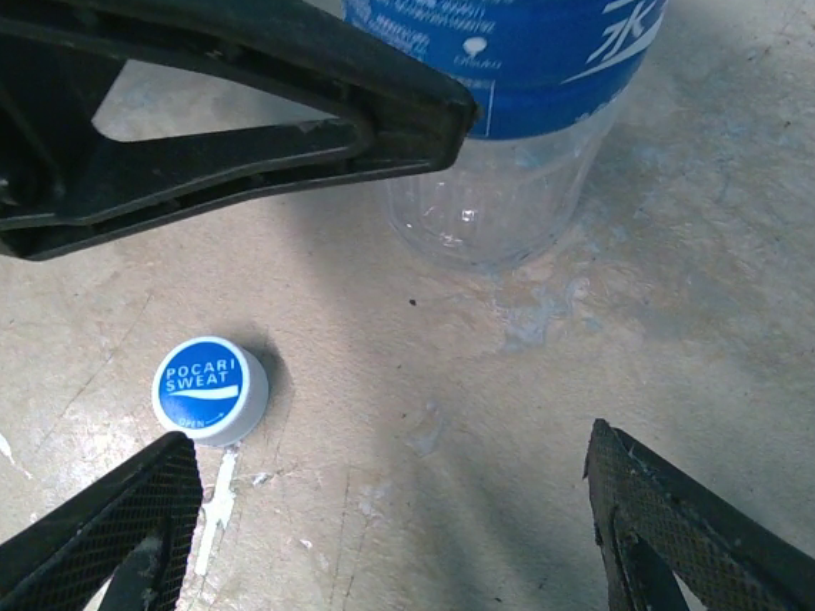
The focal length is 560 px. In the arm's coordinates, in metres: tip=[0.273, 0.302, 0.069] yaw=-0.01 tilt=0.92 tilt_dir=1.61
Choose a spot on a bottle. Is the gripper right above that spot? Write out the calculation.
Bottle: pixel (525, 73)
Spot straight below the gripper: (410, 486)
Gap right in the picture ≈ 0.024 m
Gap up in the picture ≈ 0.053 m
Picture right, in the arm's axes = (cos(yaw), sin(yaw)) = (cos(-0.01), sin(-0.01)) = (1.000, -0.010)
Picture up, in the arm's axes = (-sin(yaw), cos(yaw)) = (0.010, 1.000)
Move = gap right * picture right + gap up * picture up = 0.024 * (1.000, -0.010) + 0.053 * (0.010, 1.000) = (0.025, 0.053) m
Target = tip + move = (0.273, 0.302) + (0.025, 0.053) = (0.298, 0.355) m
Distance to move = sqrt(0.025^2 + 0.053^2) = 0.059 m
Lined up (within 0.02 m)? 0.059 >= 0.02, so no
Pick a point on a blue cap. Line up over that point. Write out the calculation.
Blue cap: pixel (213, 387)
Spot straight below the gripper: (410, 486)
Gap right in the picture ≈ -0.053 m
Gap up in the picture ≈ 0.025 m
Picture right, in the arm's axes = (cos(yaw), sin(yaw)) = (cos(-0.01), sin(-0.01)) = (1.000, -0.010)
Picture up, in the arm's axes = (-sin(yaw), cos(yaw)) = (0.010, 1.000)
Move = gap right * picture right + gap up * picture up = -0.053 * (1.000, -0.010) + 0.025 * (0.010, 1.000) = (-0.053, 0.026) m
Target = tip + move = (0.273, 0.302) + (-0.053, 0.026) = (0.220, 0.328) m
Distance to move = sqrt((-0.053)^2 + 0.026^2) = 0.059 m
Lined up before the move (within 0.02 m)? 0.059 >= 0.02, so no
